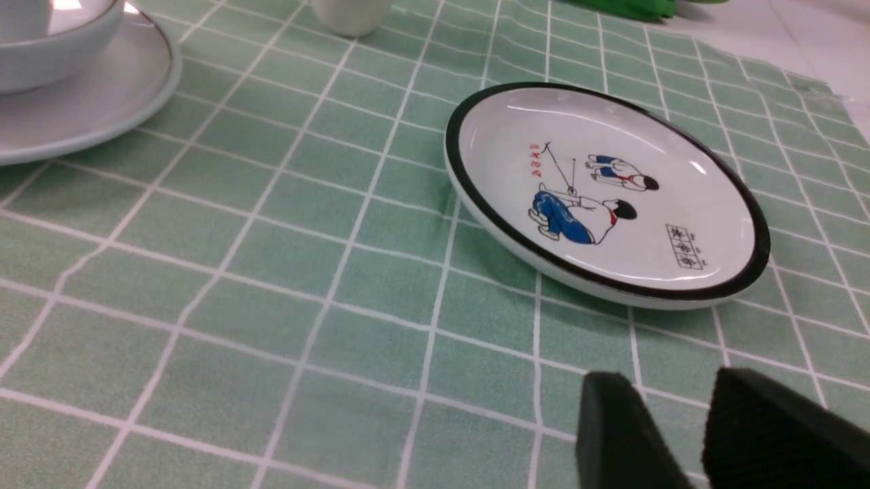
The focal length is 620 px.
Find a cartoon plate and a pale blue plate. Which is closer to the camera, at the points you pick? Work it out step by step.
Cartoon plate: at (605, 197), depth: about 36.4 cm
Pale blue plate: at (88, 102), depth: about 31.2 cm
Depths: 31.2 < 36.4
Closer: pale blue plate
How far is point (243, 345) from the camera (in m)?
0.244
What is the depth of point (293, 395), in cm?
23.4
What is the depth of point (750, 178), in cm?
43.9
